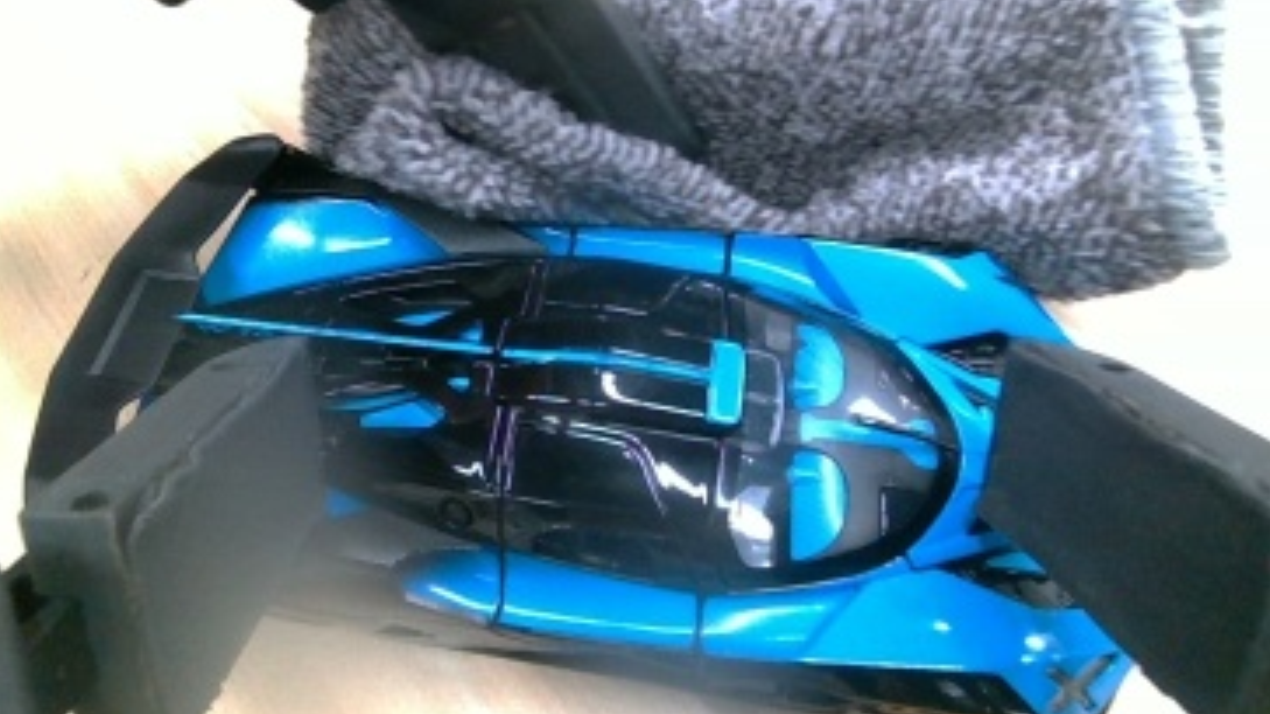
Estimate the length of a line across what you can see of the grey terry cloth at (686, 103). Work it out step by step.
True size ≈ 13.2 cm
Edges: (306, 103), (1219, 103)
Size in the image = 1219 - 306 = 913 px
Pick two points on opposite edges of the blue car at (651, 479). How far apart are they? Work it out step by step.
True size ≈ 6.2 cm
Edges: (618, 664), (695, 234)
Size in the image = sqrt((695 - 618)^2 + (664 - 234)^2) = 437 px
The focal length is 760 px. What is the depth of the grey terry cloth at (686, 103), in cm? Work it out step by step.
Distance from the camera = focal length * true size / size in the image = 760 * 13.2 / 913 = 11.0 cm
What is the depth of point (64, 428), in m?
0.10
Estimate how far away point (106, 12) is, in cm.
19.9
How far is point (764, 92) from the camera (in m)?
0.12
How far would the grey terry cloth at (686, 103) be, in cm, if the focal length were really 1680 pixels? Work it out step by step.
Distance from the camera = focal length * true size / size in the image = 1680 * 13.2 / 913 = 24.3 cm
